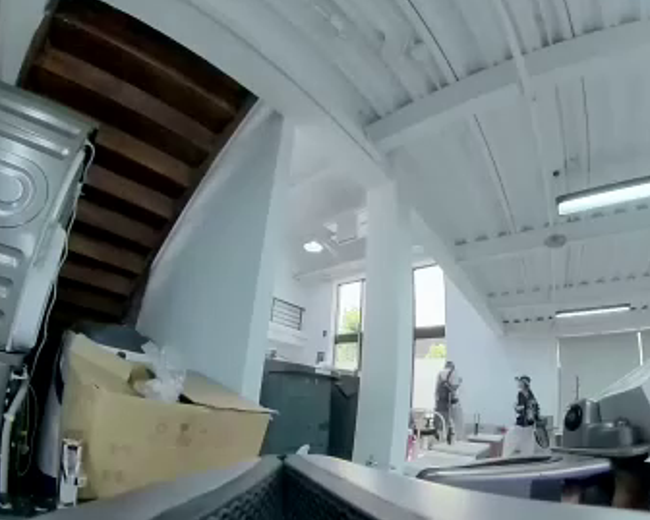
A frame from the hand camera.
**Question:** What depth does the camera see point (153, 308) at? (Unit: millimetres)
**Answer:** approx. 2063 millimetres

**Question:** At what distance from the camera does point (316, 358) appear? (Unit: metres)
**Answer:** approx. 3.741 metres

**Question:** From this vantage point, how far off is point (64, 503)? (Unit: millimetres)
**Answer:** approx. 314 millimetres

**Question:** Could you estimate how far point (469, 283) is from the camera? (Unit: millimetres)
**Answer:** approx. 3853 millimetres

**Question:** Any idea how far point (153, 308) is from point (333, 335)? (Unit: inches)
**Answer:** approx. 93.2 inches

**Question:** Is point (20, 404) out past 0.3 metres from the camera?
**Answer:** yes

